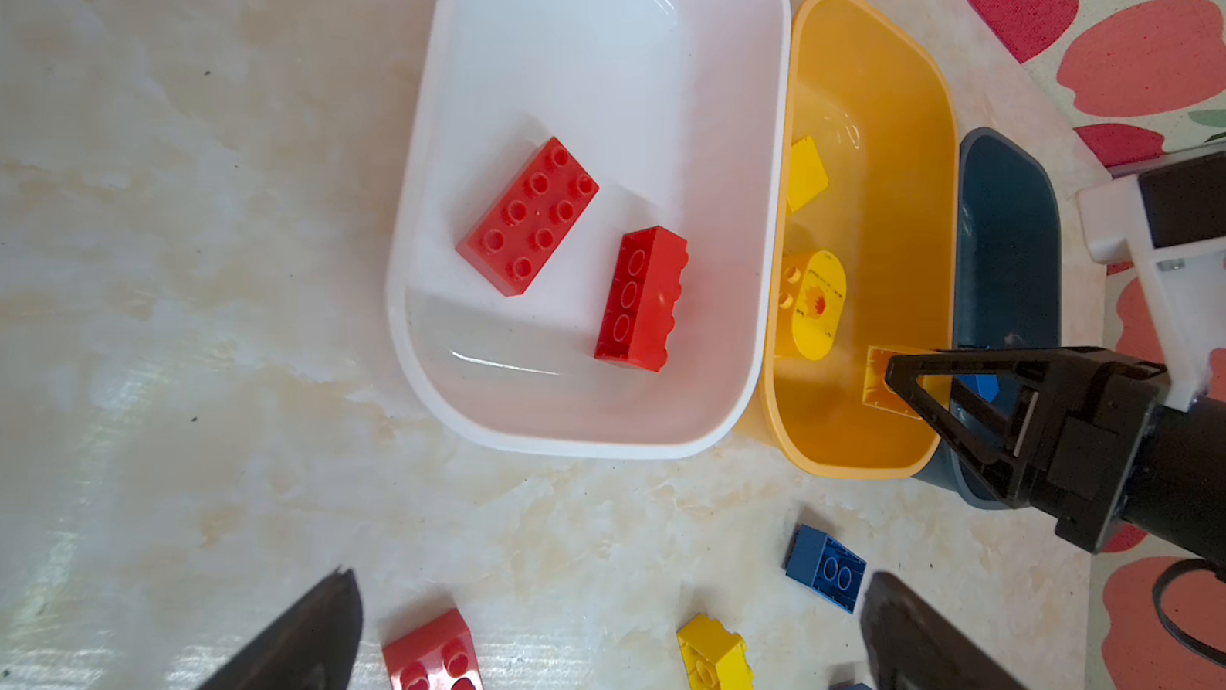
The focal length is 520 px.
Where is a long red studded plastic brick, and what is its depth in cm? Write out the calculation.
Pixel: (509, 244)
Edge pixels: (484, 275), (580, 164)
Size in the image = sqrt((580 - 484)**2 + (275 - 164)**2) = 147 px
Real size ~ 6.7 cm
Depth = focal length * real size / size in the image = 520 * 6.7 / 147 = 23.7 cm
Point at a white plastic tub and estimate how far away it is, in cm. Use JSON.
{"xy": [613, 25], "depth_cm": 27.8}
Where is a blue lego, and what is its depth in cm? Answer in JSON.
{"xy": [824, 566], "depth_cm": 32.2}
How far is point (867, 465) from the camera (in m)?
0.283
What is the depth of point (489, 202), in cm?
24.1
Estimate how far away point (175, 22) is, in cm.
18.5
